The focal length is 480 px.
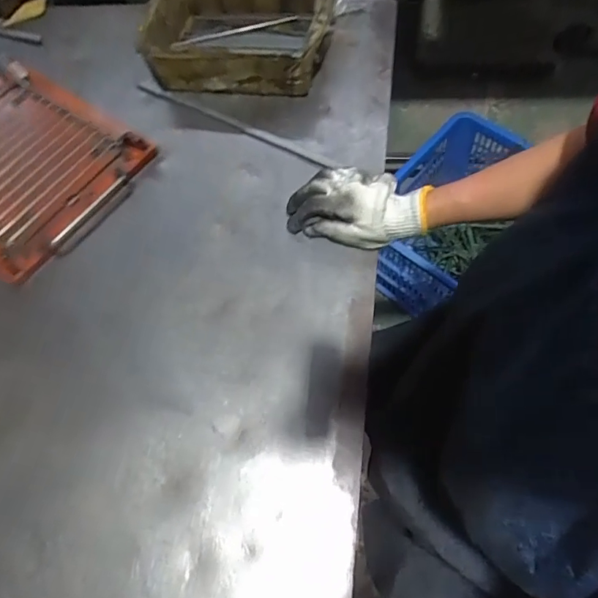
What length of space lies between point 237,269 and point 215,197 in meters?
0.103

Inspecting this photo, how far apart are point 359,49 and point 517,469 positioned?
0.596 m

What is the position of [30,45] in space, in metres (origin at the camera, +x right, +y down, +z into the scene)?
(-0.430, -0.407, 0.772)

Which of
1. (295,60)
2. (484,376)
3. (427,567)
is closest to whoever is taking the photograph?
(484,376)

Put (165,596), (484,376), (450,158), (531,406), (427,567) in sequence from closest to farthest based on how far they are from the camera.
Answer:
(531,406), (484,376), (165,596), (427,567), (450,158)

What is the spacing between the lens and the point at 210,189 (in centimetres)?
61.4

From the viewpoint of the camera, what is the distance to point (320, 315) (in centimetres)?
54.3

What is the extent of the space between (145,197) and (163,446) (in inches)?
12.07

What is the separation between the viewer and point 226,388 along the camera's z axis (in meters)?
0.517

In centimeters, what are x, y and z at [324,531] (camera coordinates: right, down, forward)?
(2.5, 21.6, 46.8)

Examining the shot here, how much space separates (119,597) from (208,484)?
115mm

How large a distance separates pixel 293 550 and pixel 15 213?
20.58 inches

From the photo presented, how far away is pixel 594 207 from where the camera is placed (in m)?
0.264

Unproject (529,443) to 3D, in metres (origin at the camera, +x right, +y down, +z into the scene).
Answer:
(0.133, 0.083, 0.278)

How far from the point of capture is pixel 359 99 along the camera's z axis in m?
0.651

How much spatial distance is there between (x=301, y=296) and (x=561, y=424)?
0.335 m

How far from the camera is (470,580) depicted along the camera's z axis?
48.0 centimetres

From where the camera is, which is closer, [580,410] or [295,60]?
[580,410]

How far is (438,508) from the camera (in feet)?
1.642

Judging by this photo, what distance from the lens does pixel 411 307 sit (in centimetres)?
119.8

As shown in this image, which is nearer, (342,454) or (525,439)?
(525,439)

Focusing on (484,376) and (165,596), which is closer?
(484,376)

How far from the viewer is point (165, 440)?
0.504 m
